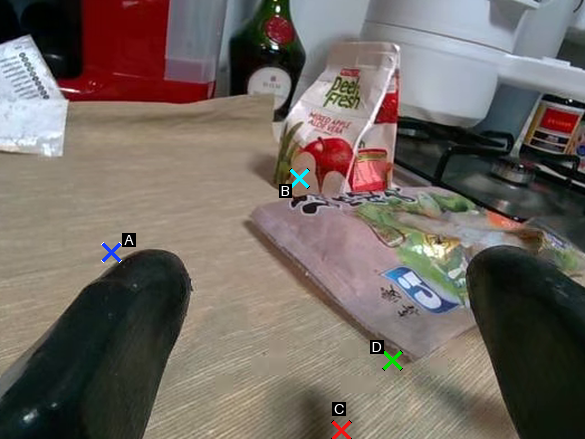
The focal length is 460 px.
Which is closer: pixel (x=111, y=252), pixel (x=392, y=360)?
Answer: pixel (x=392, y=360)
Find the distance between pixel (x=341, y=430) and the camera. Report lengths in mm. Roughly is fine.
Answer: 141
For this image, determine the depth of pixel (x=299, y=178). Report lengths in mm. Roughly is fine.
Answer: 317
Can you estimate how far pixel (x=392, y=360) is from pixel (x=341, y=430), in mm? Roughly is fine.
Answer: 42
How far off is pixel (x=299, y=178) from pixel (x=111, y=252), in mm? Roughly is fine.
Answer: 145
